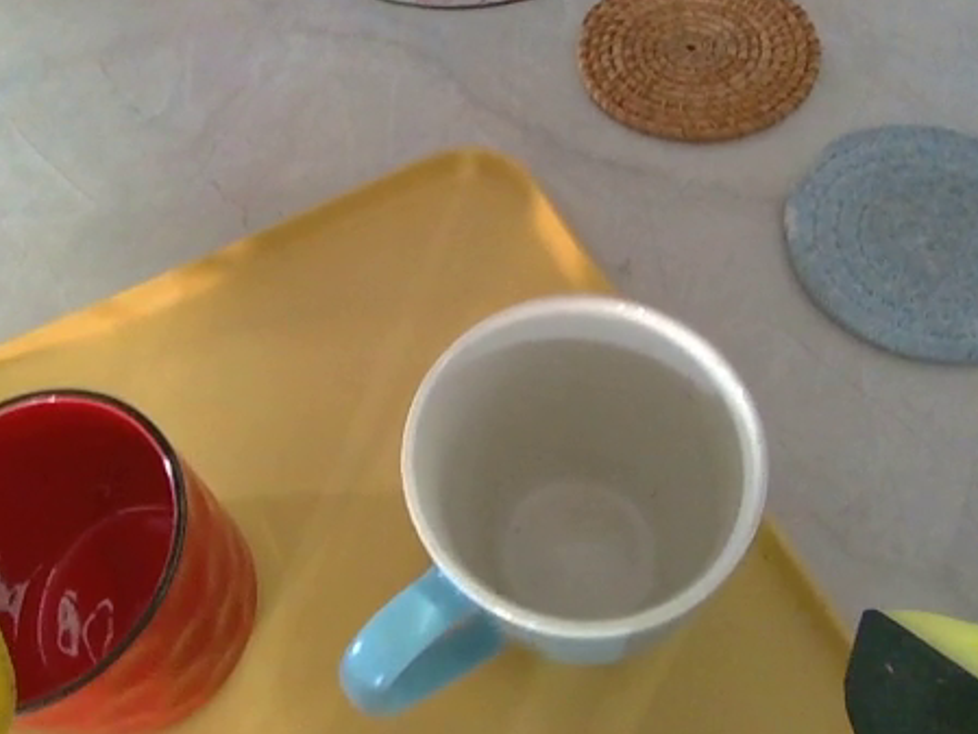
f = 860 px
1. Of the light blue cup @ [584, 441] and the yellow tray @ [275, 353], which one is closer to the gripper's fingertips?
light blue cup
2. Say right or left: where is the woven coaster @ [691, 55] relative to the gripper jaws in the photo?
right
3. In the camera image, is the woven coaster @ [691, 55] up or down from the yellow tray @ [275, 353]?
up
